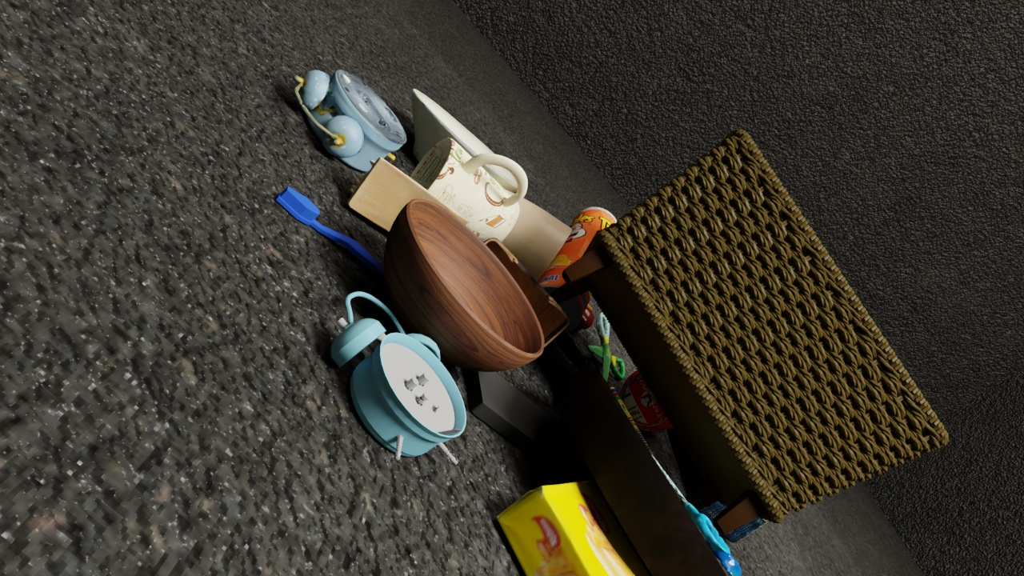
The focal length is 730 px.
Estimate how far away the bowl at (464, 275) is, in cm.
54.8
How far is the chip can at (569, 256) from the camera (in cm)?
88.3
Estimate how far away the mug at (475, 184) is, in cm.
72.0
